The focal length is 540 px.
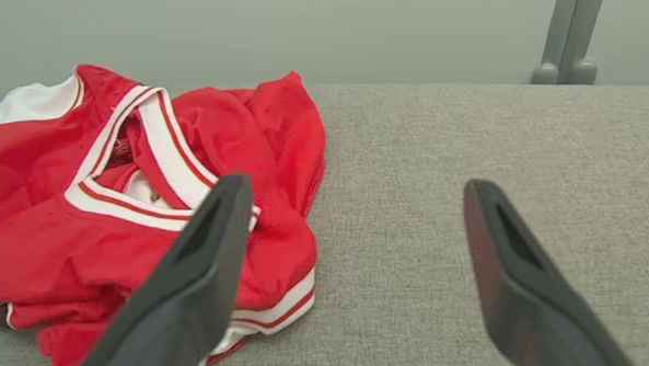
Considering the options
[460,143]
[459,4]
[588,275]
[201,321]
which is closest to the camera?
[201,321]

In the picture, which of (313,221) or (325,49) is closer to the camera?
(313,221)

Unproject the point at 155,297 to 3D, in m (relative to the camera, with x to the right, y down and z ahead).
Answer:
(-0.025, 0.017, 0.080)

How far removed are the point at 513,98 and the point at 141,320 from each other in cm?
39.0

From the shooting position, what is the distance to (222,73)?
2.280ft

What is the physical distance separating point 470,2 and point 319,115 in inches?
15.35

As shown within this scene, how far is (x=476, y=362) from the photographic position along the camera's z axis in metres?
0.23

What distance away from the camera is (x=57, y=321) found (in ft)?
0.78

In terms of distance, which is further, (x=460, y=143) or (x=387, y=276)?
(x=460, y=143)

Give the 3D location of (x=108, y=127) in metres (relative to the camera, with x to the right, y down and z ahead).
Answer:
(-0.133, -0.035, 0.333)

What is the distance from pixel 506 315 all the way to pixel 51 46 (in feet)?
2.34

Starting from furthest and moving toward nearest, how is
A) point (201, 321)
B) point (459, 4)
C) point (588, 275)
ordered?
1. point (459, 4)
2. point (588, 275)
3. point (201, 321)

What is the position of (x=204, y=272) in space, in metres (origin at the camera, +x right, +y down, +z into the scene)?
(-0.019, 0.014, 0.084)

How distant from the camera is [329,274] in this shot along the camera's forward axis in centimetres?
27.1

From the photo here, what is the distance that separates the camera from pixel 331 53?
68.4cm

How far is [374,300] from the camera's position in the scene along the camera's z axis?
0.849ft

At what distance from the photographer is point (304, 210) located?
0.991 feet

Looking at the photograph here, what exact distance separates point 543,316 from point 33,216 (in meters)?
0.27

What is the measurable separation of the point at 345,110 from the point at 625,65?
0.49 meters

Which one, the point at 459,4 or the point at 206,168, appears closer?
the point at 206,168

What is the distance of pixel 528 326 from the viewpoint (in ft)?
0.27

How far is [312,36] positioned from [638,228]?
0.47 meters

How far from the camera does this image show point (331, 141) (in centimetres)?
35.6
